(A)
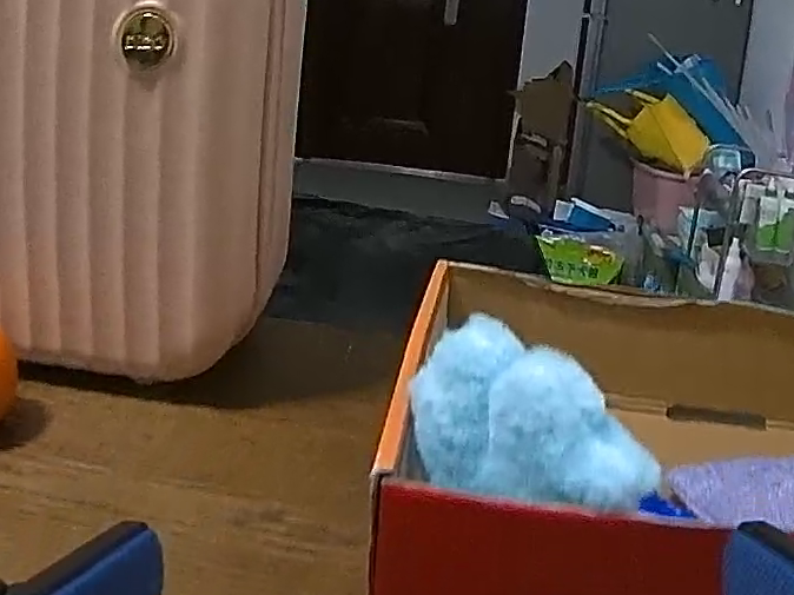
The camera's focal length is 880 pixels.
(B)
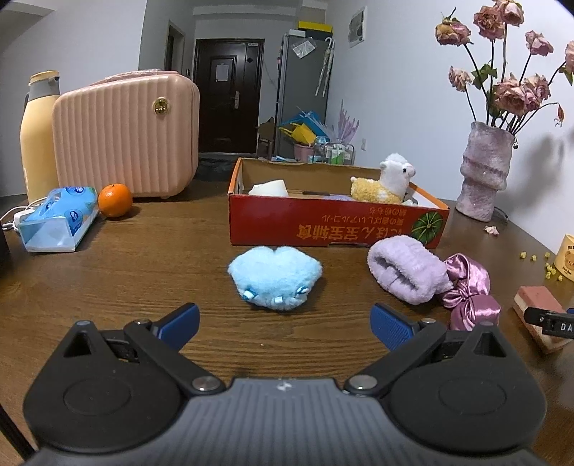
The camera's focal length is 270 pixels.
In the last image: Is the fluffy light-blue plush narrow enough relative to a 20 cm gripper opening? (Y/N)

Y

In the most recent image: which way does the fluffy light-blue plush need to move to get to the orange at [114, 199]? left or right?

left

